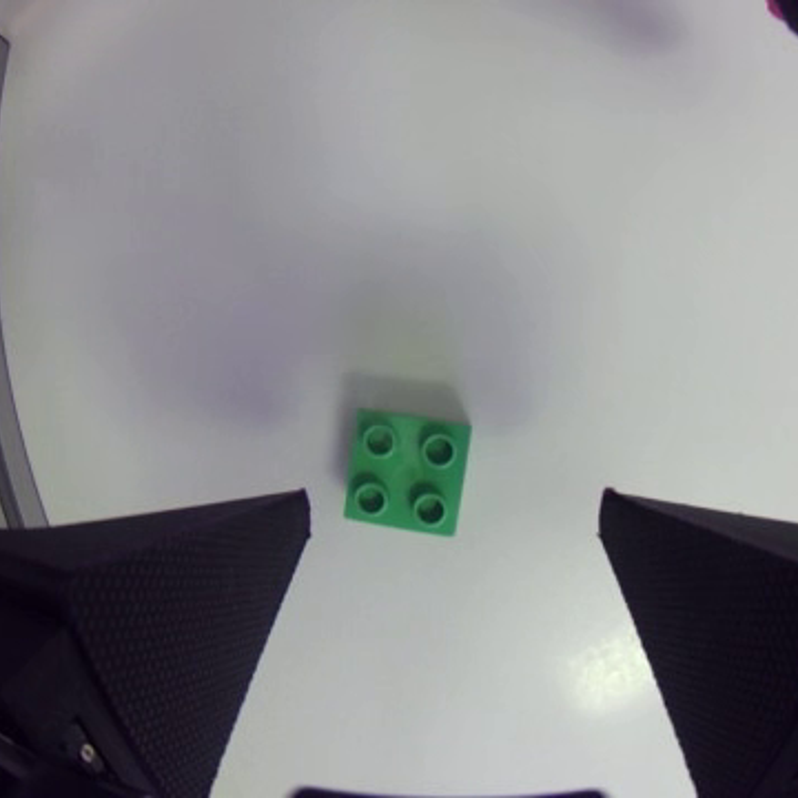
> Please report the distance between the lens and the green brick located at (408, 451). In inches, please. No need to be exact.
Roughly 5 in.
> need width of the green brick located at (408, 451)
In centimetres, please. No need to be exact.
Roughly 3 cm.
